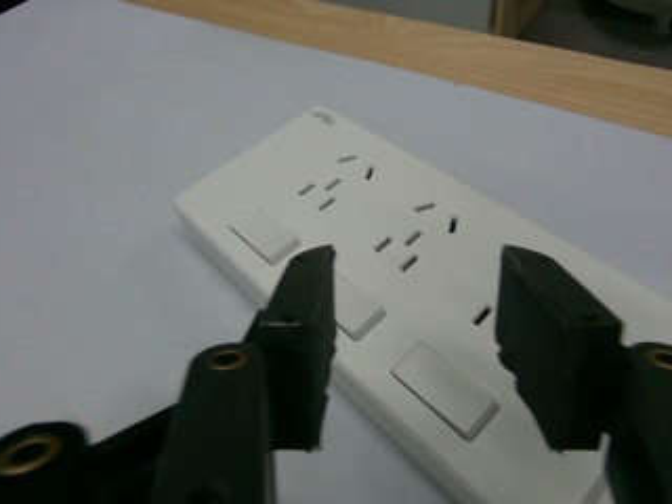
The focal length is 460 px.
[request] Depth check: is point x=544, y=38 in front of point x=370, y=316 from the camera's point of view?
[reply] No
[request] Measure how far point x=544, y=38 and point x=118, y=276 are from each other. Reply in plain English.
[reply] It comes to 156.8 cm.
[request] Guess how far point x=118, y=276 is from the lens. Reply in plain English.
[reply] Maybe 21.1 cm.
